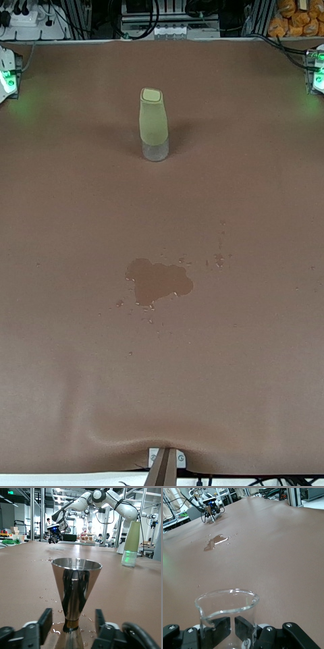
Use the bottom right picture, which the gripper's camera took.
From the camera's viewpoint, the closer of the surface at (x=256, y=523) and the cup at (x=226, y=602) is the cup at (x=226, y=602).
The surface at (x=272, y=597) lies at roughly 0.23 metres from the camera.
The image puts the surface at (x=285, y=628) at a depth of 0.10 metres.
